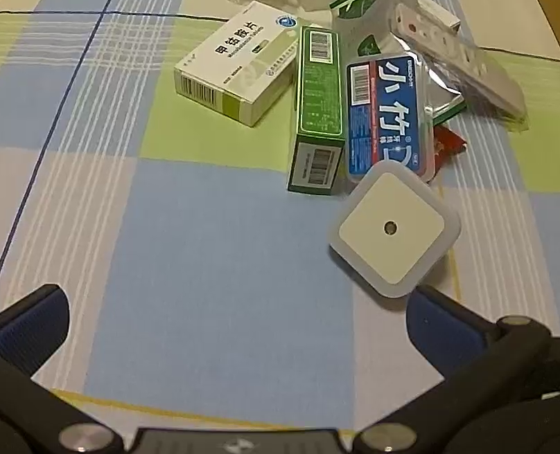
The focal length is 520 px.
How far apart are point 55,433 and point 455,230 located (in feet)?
0.82

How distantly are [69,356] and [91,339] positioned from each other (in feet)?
0.05

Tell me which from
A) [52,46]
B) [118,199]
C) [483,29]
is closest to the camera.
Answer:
[118,199]

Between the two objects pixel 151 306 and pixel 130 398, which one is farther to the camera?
pixel 151 306

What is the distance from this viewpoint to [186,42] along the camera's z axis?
42.3cm

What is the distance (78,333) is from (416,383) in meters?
0.20

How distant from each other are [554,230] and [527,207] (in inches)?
1.08

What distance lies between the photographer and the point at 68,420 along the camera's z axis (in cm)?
6.5

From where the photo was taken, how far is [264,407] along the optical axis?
270 mm

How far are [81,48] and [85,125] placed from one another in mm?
98

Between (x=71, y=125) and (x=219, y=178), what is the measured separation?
123 millimetres

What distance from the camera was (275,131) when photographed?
1.233 ft

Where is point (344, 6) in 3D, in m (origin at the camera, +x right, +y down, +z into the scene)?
(0.062, -0.203, 0.447)

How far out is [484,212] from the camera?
35.3 centimetres

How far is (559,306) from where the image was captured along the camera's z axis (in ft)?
1.03

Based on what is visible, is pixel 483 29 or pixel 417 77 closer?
pixel 417 77

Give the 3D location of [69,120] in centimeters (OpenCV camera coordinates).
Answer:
(-16.0, -7.9, 36.3)

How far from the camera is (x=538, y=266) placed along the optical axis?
1.086 ft

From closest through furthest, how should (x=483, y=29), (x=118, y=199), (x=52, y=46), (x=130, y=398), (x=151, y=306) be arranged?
(x=130, y=398) < (x=151, y=306) < (x=118, y=199) < (x=52, y=46) < (x=483, y=29)

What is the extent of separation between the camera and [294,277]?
1.030 feet

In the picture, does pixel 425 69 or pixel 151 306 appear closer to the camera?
pixel 151 306

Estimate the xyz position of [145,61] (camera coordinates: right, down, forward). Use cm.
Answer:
(-11.2, -13.8, 40.6)

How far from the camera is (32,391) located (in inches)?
2.80
